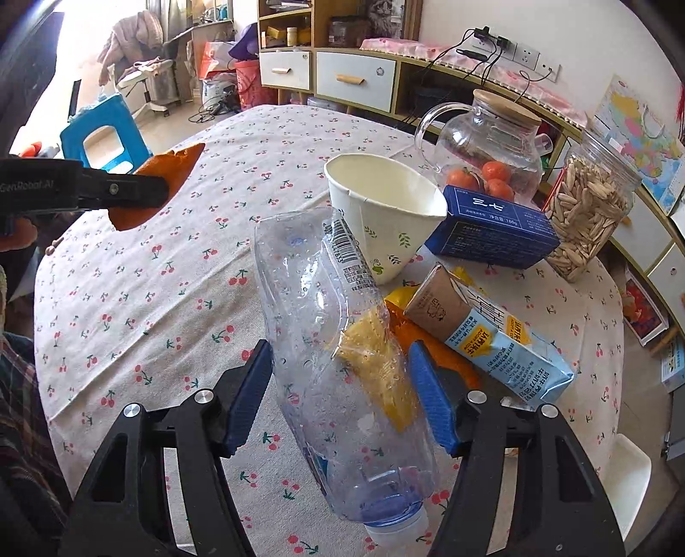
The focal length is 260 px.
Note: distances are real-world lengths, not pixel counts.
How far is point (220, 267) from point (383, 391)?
179mm

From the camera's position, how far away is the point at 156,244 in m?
0.234

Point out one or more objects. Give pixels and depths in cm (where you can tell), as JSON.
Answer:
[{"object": "light-blue milk carton", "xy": [492, 338], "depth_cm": 13.2}, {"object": "white paper cup", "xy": [381, 206], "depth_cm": 14.8}, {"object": "crushed clear plastic bottle", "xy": [326, 325]}, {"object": "blue stool", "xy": [100, 113]}, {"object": "dark blue box", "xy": [492, 231], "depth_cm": 18.9}]

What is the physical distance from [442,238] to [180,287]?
0.769 feet

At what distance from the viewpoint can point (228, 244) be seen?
0.765ft

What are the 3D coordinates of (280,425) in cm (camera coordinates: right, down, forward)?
(-4.0, 9.4, 15.0)

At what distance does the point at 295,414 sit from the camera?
0.100m

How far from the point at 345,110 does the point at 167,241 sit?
97.6 centimetres

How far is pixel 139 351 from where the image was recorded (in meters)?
0.164

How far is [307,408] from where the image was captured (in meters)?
0.099

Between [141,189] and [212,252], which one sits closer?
[141,189]

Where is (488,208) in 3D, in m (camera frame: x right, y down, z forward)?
(0.125, -0.061, 0.195)

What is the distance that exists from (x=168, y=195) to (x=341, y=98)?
0.997m

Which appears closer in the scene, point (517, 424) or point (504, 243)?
point (517, 424)

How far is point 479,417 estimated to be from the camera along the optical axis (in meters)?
0.061

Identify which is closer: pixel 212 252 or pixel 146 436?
pixel 146 436

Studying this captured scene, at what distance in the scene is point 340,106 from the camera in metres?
0.922

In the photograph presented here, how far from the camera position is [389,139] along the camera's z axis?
1.189 ft
